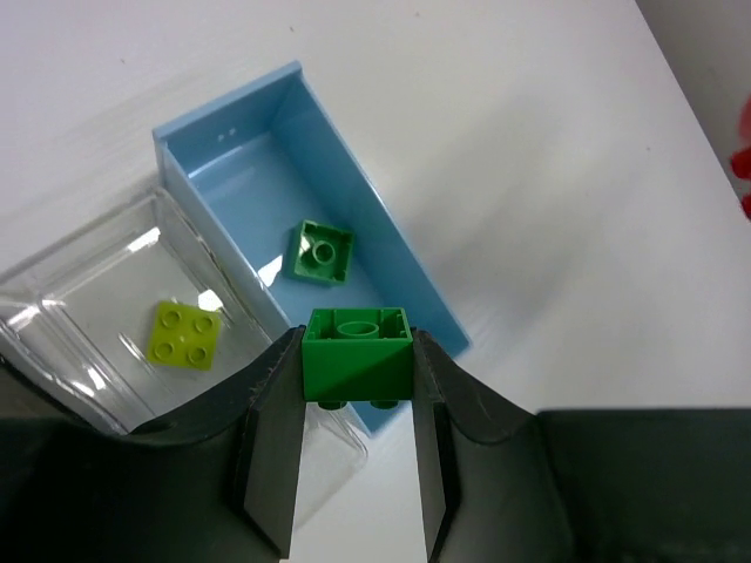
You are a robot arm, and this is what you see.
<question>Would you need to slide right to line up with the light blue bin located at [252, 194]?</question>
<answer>nope</answer>
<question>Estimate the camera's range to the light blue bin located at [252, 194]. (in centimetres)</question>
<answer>27 centimeters</answer>
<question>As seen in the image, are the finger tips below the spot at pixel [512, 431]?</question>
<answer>nope</answer>
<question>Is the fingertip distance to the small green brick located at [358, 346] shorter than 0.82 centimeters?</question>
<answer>nope</answer>
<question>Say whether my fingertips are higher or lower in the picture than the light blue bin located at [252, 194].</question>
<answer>lower</answer>
